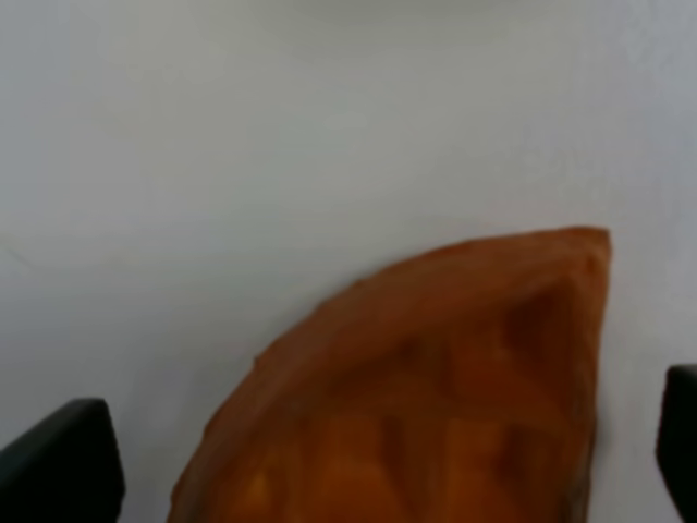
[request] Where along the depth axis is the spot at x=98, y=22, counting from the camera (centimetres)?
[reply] 15.0 cm.
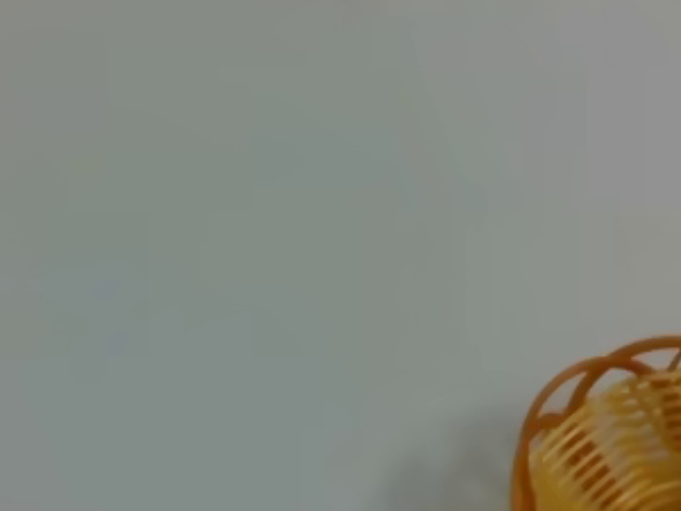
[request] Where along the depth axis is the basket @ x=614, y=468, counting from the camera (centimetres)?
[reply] 37.1 cm.
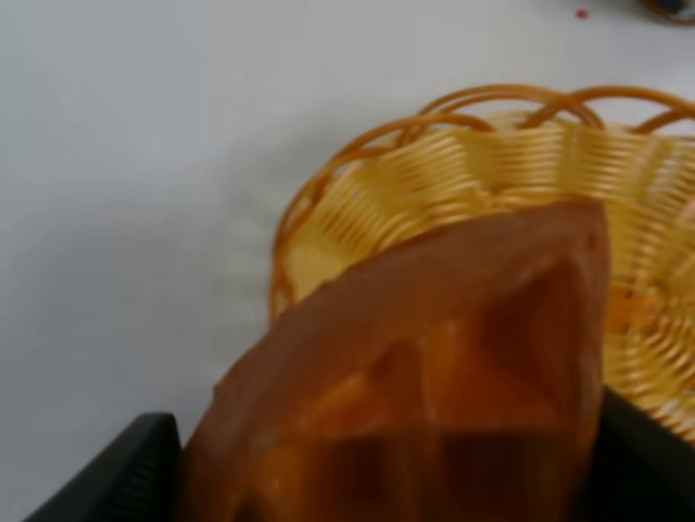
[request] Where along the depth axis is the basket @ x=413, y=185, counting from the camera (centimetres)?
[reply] 19.0 cm.
